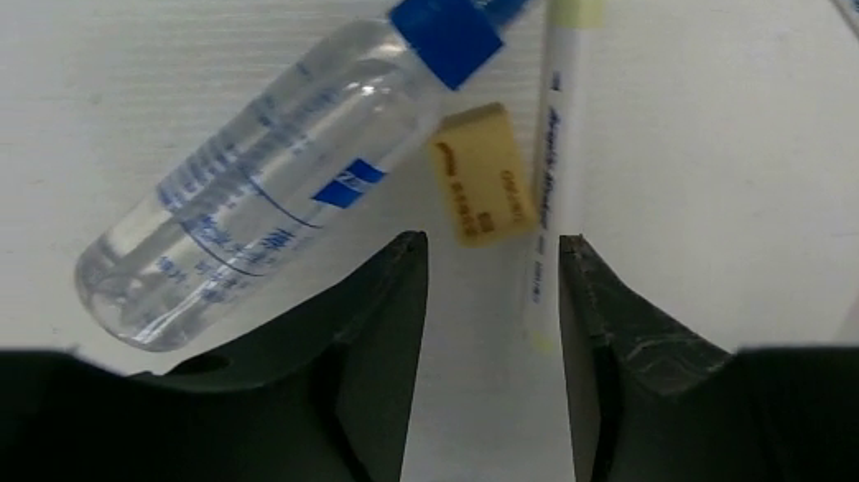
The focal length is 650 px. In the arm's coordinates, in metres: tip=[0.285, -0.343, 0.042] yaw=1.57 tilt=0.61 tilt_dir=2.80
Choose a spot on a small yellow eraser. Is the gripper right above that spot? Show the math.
Small yellow eraser: pixel (478, 160)
Spot straight below the gripper: (479, 221)
Offset right in the picture: about 0.000 m
Offset up in the picture: about 0.016 m
Picture right, in the arm's axes = (cos(yaw), sin(yaw)) = (cos(1.57), sin(1.57)) = (0.001, 1.000)
Picture up, in the arm's axes = (-sin(yaw), cos(yaw)) = (-1.000, 0.001)
Move = offset right * picture right + offset up * picture up = 0.000 * (0.001, 1.000) + 0.016 * (-1.000, 0.001) = (-0.016, 0.000) m
Goal = tip + move = (0.285, -0.343) + (-0.016, 0.000) = (0.269, -0.343) m
Length of the move = sqrt((-0.016)^2 + 0.000^2) = 0.016 m
Lined up (within 0.02 m)? 0.016 < 0.02, so yes
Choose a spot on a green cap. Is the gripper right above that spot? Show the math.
Green cap: pixel (576, 5)
Spot straight below the gripper: (479, 221)
Offset right in the picture: about 0.026 m
Offset up in the picture: about 0.052 m
Picture right, in the arm's axes = (cos(yaw), sin(yaw)) = (cos(1.57), sin(1.57)) = (0.001, 1.000)
Picture up, in the arm's axes = (-sin(yaw), cos(yaw)) = (-1.000, 0.001)
Move = offset right * picture right + offset up * picture up = 0.026 * (0.001, 1.000) + 0.052 * (-1.000, 0.001) = (-0.052, 0.026) m
Goal = tip + move = (0.285, -0.343) + (-0.052, 0.026) = (0.233, -0.317) m
Length of the move = sqrt((-0.052)^2 + 0.026^2) = 0.058 m
Lined up (within 0.02 m)? 0.058 >= 0.02, so no
